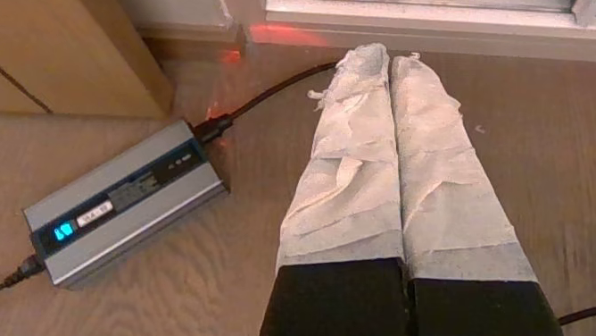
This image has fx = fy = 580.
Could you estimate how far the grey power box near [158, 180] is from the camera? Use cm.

Around 67.3 centimetres

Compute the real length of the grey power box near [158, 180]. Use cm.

Around 21.0 centimetres

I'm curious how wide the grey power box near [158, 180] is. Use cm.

Around 10.3 centimetres

